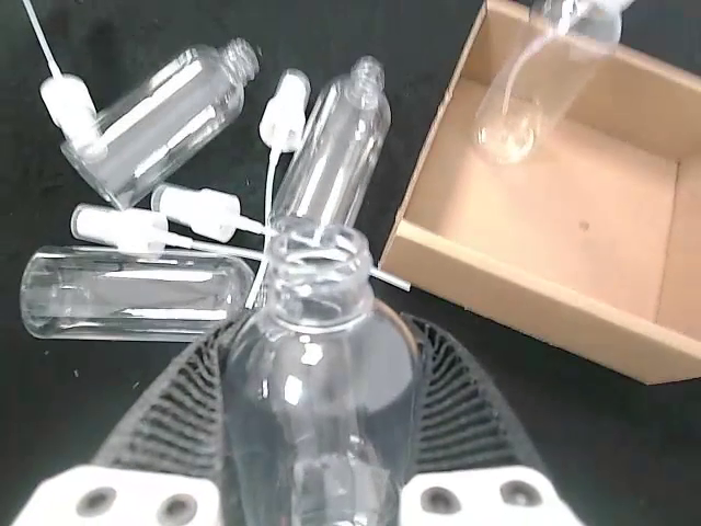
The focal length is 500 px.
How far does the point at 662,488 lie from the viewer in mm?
237

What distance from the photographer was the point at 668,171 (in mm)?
311

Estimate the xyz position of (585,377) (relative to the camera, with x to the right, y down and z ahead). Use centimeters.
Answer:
(12.2, 6.1, 25.2)

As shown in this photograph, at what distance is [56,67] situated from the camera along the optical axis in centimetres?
28.6

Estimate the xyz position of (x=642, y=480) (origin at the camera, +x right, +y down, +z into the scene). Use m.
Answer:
(0.142, 0.106, 0.237)

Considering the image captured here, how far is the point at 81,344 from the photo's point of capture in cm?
23.8

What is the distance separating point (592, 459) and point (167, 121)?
0.27 meters

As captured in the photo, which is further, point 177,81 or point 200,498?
point 177,81

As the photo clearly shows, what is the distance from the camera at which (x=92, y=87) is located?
0.927 ft

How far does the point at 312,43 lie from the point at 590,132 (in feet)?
0.60

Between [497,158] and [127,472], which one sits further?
[497,158]

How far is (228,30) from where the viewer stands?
30.5cm

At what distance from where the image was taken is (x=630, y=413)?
9.75 inches

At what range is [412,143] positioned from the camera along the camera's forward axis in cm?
29.2

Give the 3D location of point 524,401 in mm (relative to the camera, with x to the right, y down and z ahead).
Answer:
(89, 71, 246)

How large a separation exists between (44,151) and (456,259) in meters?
0.23

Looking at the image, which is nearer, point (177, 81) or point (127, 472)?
point (127, 472)

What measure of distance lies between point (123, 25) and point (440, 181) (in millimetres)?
211

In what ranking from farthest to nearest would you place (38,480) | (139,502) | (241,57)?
1. (241,57)
2. (38,480)
3. (139,502)

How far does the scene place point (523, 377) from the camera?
9.84 inches

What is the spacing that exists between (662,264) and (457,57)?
0.17 meters

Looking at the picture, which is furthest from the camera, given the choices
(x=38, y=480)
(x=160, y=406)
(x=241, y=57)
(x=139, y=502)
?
(x=241, y=57)

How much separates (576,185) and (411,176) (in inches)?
4.06
